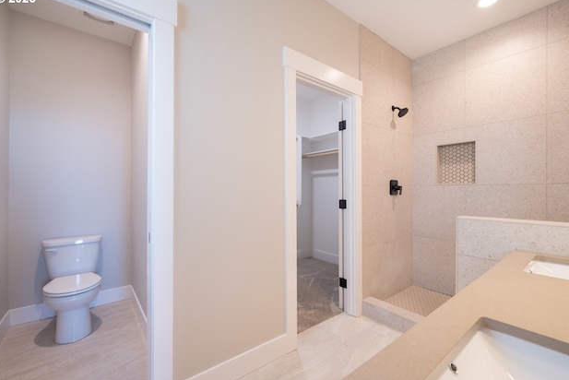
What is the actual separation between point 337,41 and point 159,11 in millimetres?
1466

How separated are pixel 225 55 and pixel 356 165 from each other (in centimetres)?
143

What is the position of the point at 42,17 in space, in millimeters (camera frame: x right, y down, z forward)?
(-2220, -1583, 2247)

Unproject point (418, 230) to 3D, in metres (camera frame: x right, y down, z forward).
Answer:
(1.61, 0.48, 2.88)

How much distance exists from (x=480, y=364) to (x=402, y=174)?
238 centimetres

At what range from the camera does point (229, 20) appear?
152cm

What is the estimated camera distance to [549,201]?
6.64 ft

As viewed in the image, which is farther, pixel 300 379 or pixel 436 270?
pixel 436 270

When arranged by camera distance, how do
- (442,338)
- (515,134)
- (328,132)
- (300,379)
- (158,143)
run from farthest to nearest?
(328,132), (515,134), (300,379), (158,143), (442,338)

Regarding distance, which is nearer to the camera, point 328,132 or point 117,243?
point 117,243

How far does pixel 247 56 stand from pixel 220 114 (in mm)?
450

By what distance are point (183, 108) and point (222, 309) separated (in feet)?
4.02

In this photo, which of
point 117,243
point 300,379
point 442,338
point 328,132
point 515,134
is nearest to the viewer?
point 442,338

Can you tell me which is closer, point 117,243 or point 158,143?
point 158,143

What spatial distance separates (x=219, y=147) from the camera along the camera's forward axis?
4.94ft

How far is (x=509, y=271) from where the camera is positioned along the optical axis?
1.08 m

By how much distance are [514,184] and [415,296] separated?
57.8 inches

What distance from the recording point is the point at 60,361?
1736mm

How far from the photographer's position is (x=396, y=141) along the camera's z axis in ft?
8.78

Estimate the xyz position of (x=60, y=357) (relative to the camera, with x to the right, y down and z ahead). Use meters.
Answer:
(-1.60, 1.20, 1.77)

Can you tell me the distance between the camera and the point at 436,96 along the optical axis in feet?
8.89

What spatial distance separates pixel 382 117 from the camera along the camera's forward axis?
99.5 inches

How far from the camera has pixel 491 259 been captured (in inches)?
59.0
